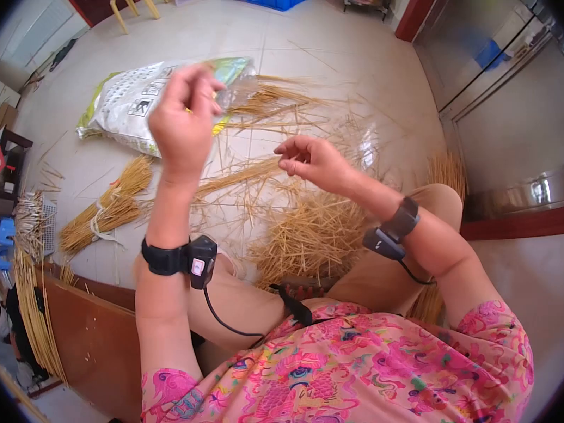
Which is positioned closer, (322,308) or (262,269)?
(322,308)

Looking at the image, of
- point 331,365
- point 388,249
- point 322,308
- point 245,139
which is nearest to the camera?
point 331,365

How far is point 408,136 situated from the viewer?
0.80m

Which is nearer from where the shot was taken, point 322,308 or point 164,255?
point 164,255

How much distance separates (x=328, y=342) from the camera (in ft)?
0.91

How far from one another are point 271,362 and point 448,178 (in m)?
0.85

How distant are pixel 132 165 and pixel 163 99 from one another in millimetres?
779

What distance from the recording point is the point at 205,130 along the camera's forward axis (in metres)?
0.20

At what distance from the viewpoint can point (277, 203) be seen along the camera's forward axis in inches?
30.39

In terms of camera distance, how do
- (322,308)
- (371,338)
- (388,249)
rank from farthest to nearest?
(322,308)
(388,249)
(371,338)

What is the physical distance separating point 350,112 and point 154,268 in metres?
0.88

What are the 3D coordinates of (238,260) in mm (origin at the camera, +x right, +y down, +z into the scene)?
(-153, 172, 743)

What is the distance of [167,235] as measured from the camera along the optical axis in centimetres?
22.6

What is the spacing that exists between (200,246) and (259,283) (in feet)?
1.62

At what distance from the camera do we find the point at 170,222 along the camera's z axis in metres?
0.22

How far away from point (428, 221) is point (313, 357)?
247mm

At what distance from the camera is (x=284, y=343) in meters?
0.28

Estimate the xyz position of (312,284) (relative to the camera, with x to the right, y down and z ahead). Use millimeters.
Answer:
(84, 199, 566)

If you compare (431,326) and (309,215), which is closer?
(431,326)

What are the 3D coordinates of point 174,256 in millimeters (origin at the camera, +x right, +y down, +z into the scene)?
(-131, 55, 239)

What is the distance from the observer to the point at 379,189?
0.934 ft

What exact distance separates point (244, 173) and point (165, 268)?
585mm

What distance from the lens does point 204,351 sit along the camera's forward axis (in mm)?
602
